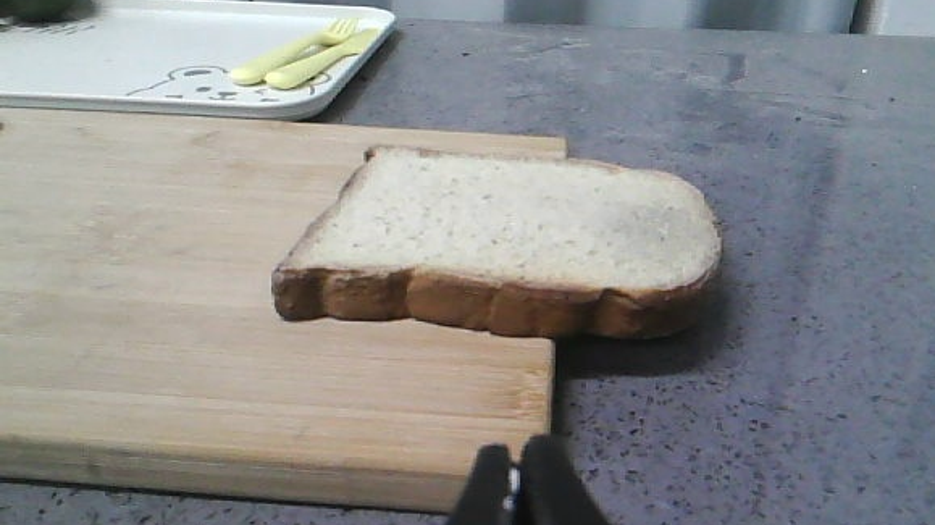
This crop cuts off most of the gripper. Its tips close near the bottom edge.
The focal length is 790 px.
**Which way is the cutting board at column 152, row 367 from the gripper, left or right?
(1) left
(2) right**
(1) left

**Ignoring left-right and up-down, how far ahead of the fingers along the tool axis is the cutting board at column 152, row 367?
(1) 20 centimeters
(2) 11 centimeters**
(2) 11 centimeters

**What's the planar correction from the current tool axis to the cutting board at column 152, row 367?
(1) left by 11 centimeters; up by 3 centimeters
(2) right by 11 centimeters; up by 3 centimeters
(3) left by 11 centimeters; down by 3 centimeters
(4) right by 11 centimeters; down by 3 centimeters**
(3) left by 11 centimeters; down by 3 centimeters

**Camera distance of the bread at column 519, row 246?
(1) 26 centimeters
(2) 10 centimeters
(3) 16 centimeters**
(1) 26 centimeters

